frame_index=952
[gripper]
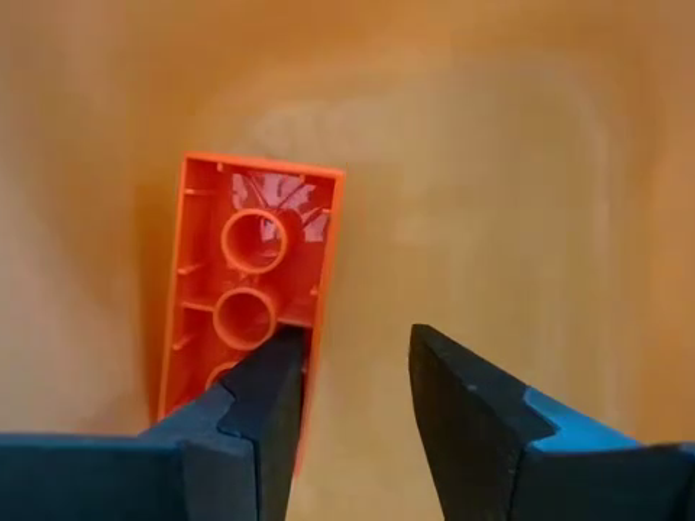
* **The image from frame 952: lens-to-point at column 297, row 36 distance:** 0.13 m
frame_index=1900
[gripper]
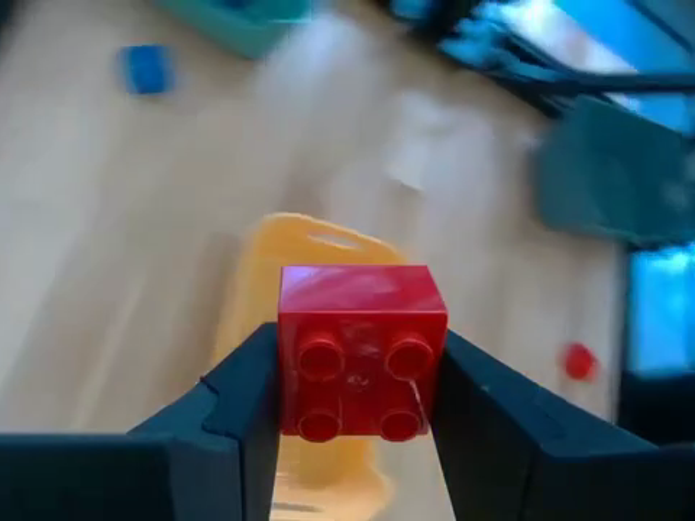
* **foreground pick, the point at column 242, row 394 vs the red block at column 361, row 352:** the point at column 242, row 394
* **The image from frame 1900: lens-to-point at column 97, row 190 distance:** 0.35 m
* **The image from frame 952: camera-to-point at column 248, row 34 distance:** 0.13 m
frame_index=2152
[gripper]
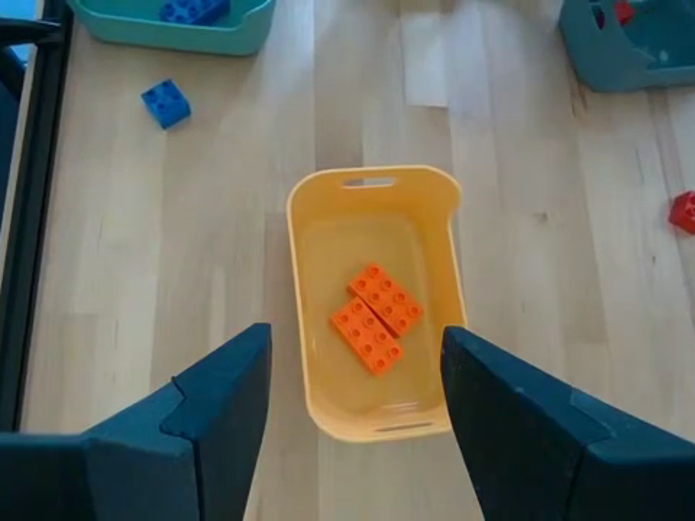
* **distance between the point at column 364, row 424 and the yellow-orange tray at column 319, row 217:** 0.19 m
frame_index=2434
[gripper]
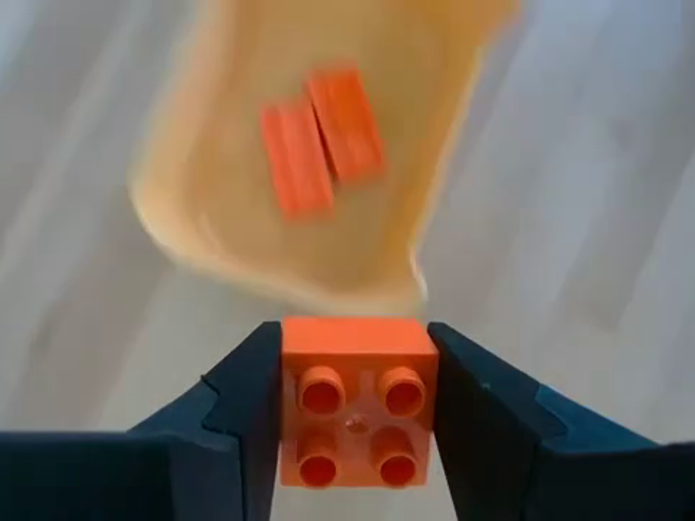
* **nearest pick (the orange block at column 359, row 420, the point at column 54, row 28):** the orange block at column 359, row 420
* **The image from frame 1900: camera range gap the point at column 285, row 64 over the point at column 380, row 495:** 0.13 m
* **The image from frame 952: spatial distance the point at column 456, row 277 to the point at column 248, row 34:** 0.09 m
